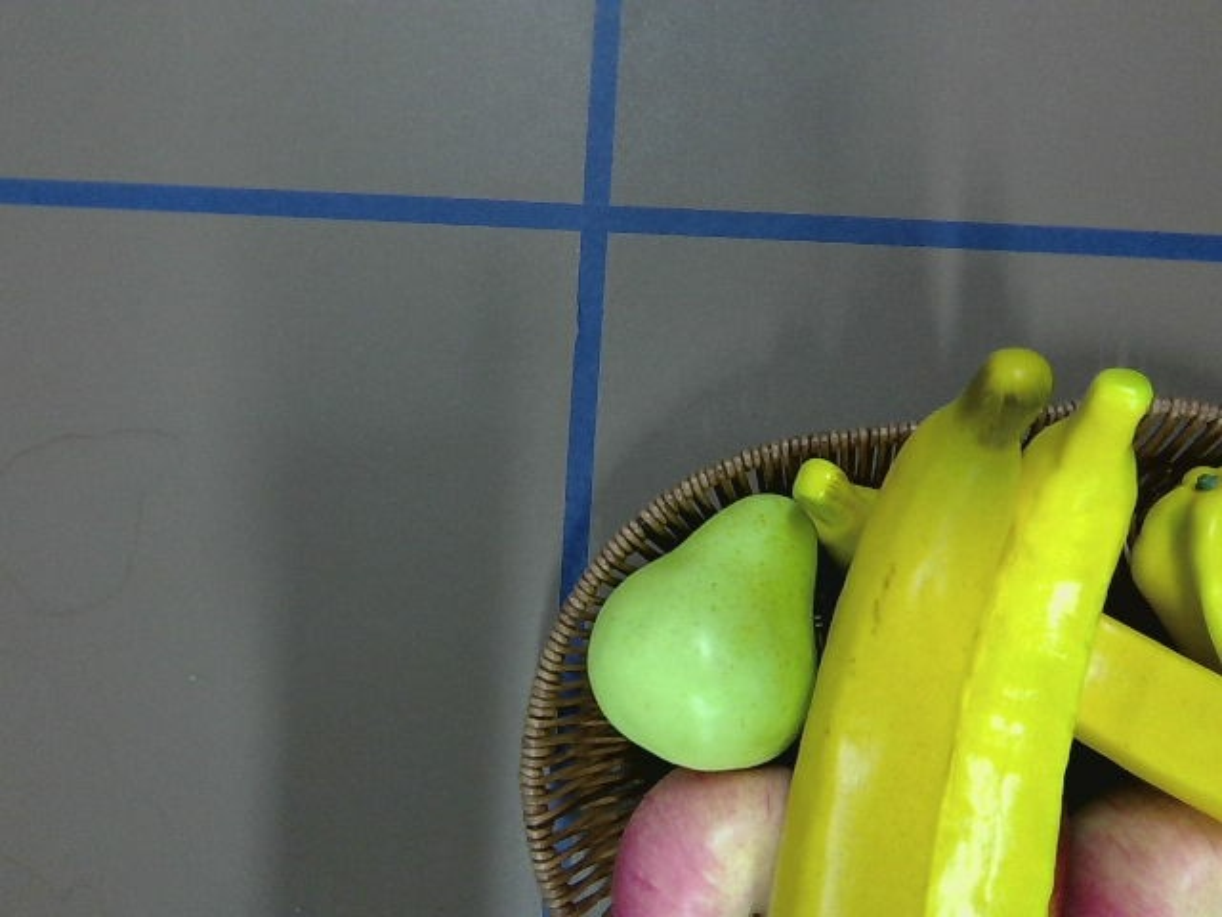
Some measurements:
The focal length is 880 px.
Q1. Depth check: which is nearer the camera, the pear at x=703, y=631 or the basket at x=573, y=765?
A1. pear

